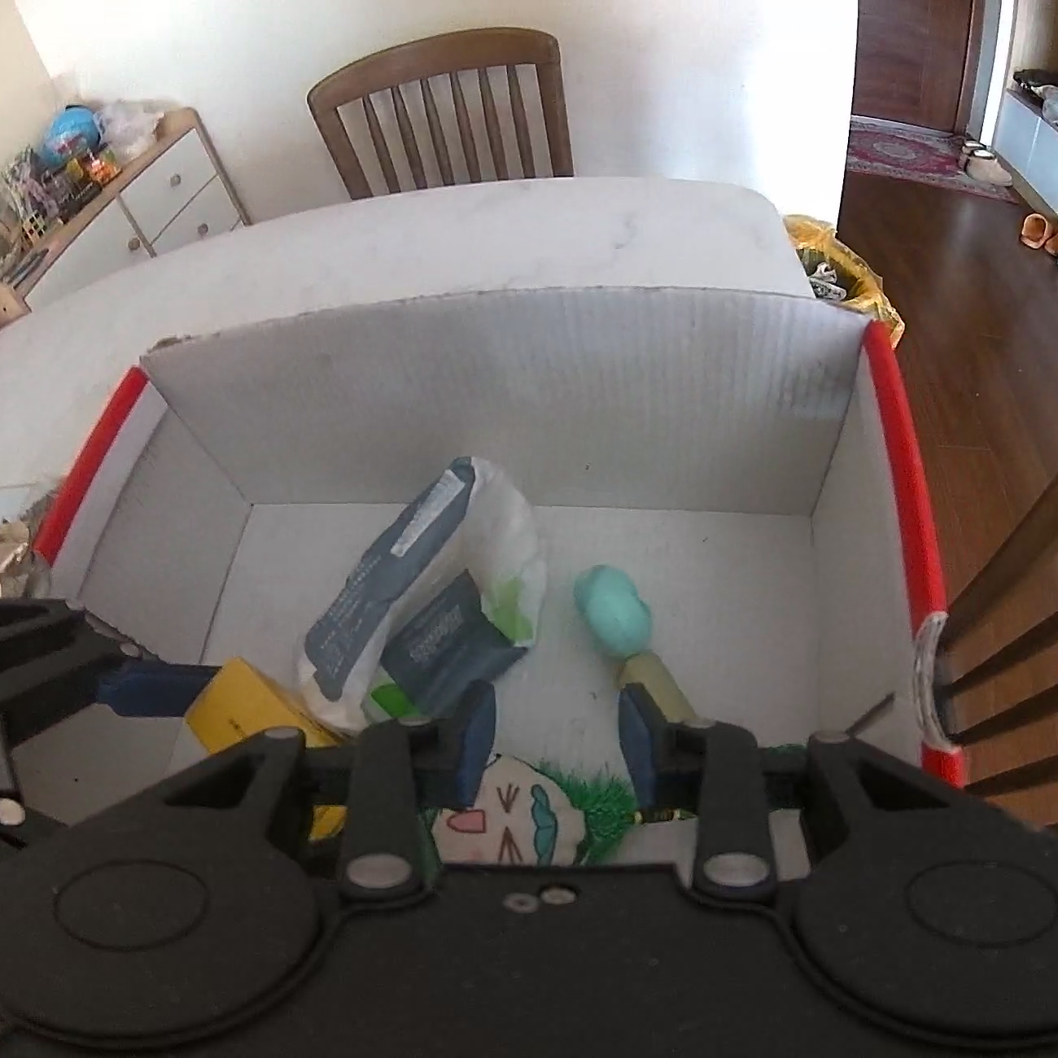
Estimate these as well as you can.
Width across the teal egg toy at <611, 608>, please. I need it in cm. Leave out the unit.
2.1

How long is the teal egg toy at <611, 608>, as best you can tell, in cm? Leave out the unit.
3.5

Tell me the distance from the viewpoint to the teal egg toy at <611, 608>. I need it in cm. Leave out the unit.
20.8

